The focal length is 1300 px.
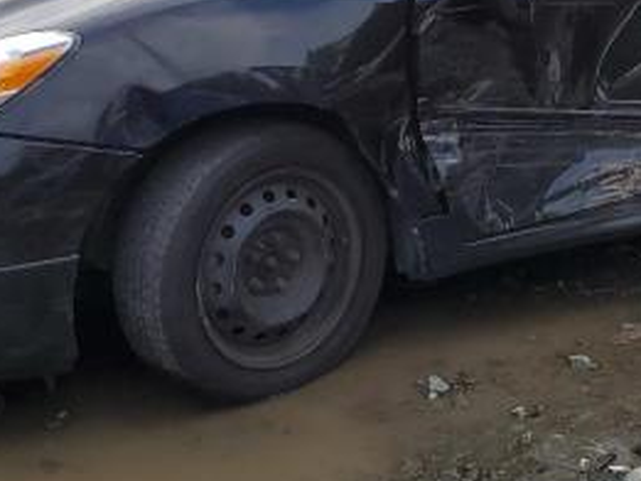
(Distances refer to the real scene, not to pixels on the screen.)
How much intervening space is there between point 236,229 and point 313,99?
0.38m

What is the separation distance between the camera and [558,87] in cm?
360

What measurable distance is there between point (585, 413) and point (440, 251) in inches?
22.8

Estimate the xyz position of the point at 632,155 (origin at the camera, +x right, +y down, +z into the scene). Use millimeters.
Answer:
(905, -243, 3716)

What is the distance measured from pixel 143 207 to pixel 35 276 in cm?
30

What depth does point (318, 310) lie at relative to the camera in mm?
3483

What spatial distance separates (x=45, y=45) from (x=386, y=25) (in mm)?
857

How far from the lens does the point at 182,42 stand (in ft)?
10.5

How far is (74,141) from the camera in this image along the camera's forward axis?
10.2 ft

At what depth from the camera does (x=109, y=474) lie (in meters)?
3.22

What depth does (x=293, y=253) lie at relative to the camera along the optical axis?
134 inches

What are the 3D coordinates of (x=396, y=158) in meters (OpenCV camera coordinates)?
(0.20, -0.22, 3.46)

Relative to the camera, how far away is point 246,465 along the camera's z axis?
126 inches

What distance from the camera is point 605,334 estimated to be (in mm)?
3738

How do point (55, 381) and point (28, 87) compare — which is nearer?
point (28, 87)

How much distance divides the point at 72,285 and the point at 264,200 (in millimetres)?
507

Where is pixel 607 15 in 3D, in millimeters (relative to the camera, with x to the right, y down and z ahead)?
(817, -638, 3620)

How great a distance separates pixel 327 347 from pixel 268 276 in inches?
10.8

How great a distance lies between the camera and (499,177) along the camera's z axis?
3557mm
